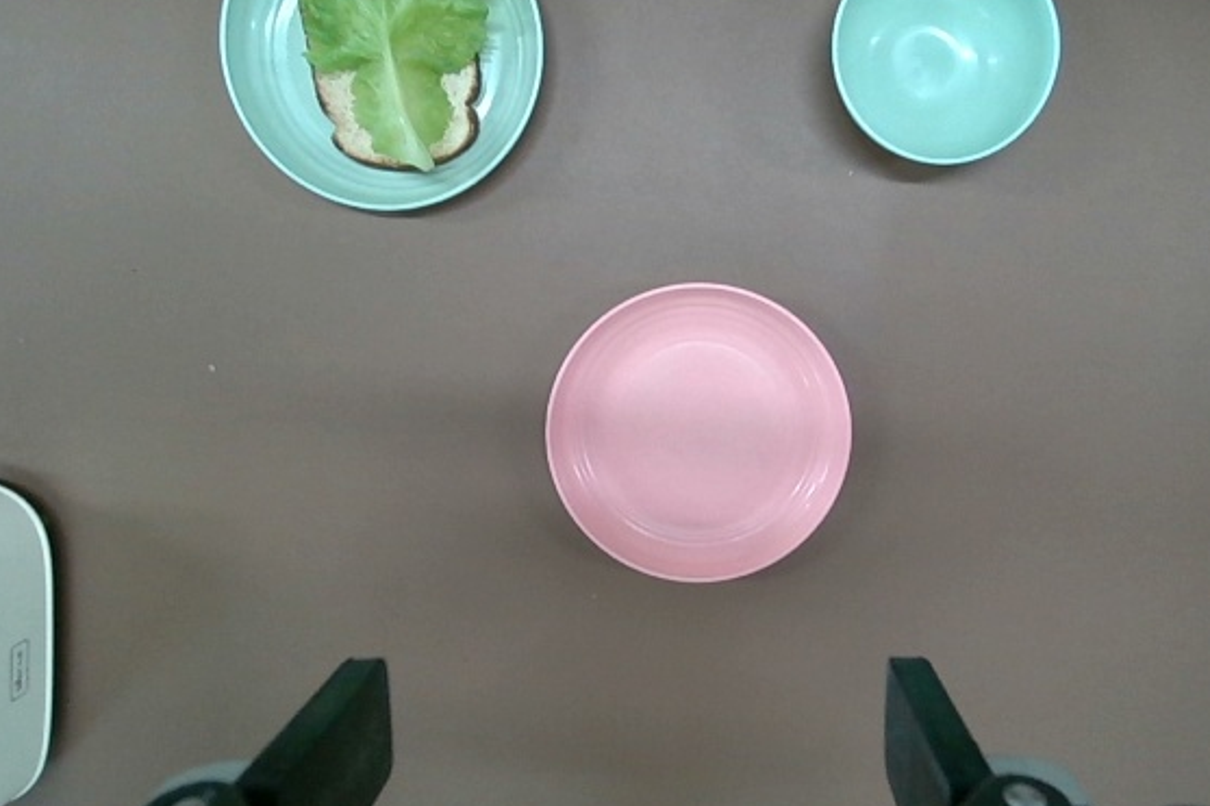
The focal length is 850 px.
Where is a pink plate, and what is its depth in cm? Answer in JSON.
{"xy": [698, 416], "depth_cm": 56.5}
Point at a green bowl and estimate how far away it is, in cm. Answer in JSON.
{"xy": [943, 35], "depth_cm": 52.6}
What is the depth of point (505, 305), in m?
0.56
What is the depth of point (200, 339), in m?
0.56
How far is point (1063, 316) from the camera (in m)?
0.56
